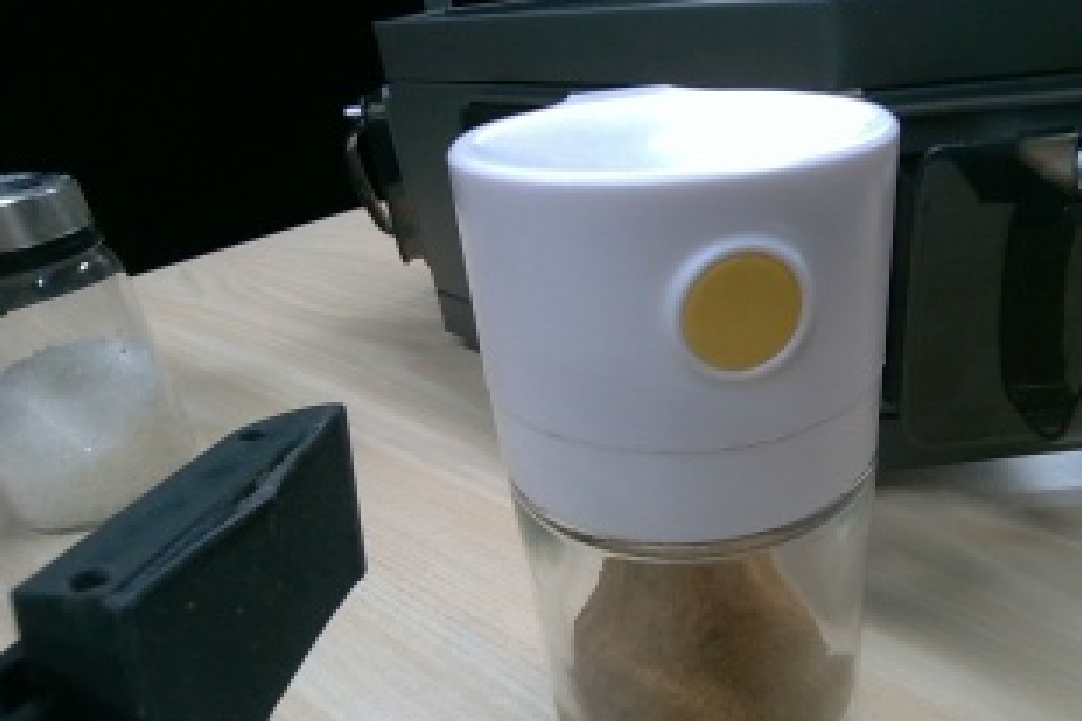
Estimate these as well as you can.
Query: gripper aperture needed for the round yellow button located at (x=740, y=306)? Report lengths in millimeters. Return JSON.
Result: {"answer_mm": 13}
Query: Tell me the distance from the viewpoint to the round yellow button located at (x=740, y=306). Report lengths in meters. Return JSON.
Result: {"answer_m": 0.084}
